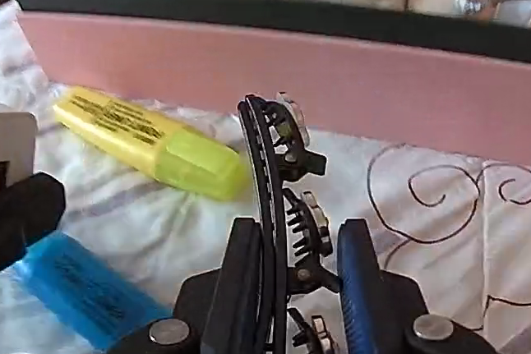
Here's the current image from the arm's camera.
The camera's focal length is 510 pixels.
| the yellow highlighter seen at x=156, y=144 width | 2.4 centimeters |
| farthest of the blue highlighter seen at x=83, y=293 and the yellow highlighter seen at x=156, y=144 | The yellow highlighter |
